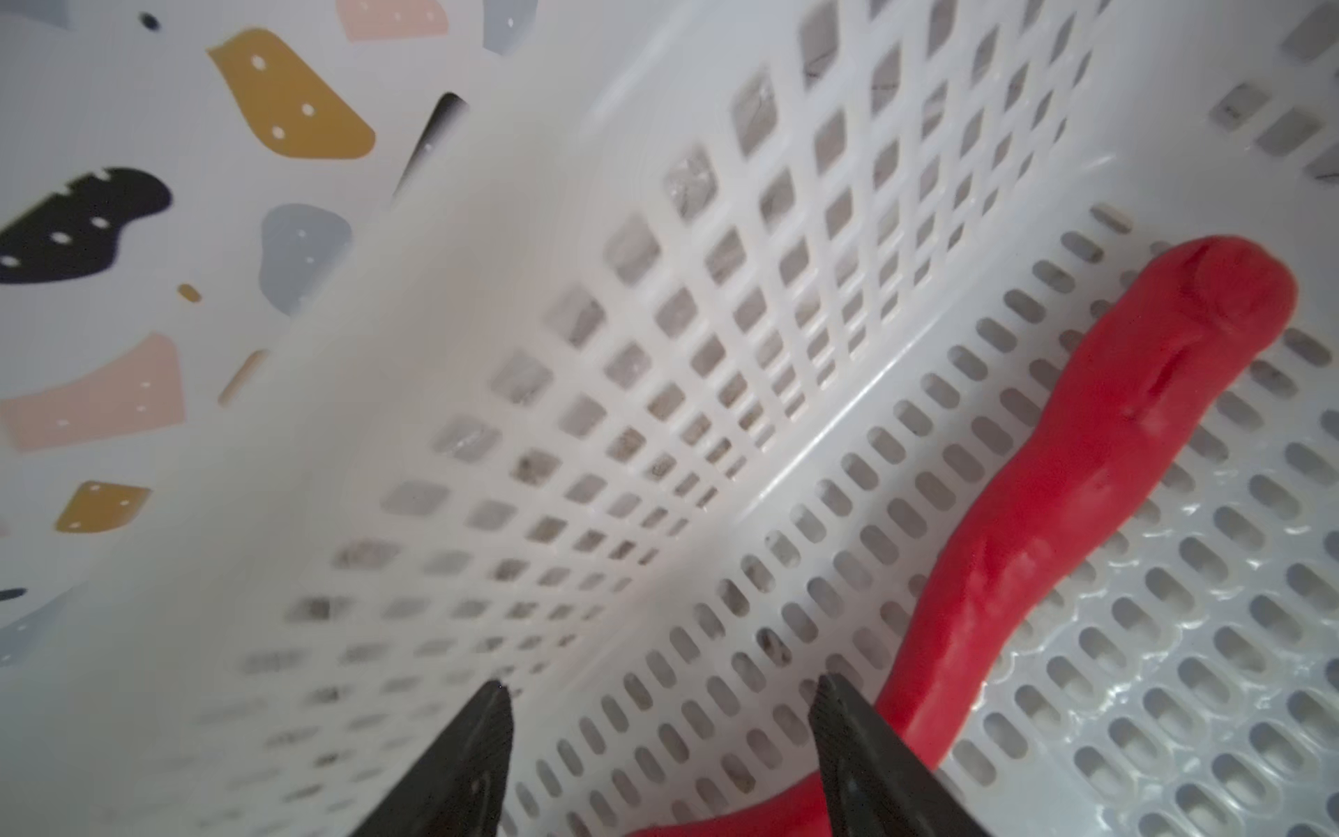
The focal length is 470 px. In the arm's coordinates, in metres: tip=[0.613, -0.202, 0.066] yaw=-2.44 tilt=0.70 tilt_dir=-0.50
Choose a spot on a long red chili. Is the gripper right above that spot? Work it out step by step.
Long red chili: pixel (1206, 306)
Where the gripper would land: (699, 656)
Gap right in the picture ≈ 0.119 m
Gap up in the picture ≈ 0.079 m
Picture right, in the arm's axes = (cos(yaw), sin(yaw)) = (cos(-2.44), sin(-2.44)) = (-0.764, -0.645)
Picture up, in the arm's axes = (-sin(yaw), cos(yaw)) = (0.645, -0.764)
Move = gap right × picture right + gap up × picture up = 0.119 × (-0.764, -0.645) + 0.079 × (0.645, -0.764) = (-0.040, -0.137) m
New position = tip + move = (0.613, -0.202) + (-0.040, -0.137) = (0.573, -0.339) m
Length of the move = √((-0.040)² + (-0.137)²) = 0.143 m
Lined up (within 0.02 m)? 0.143 ≥ 0.02, so no
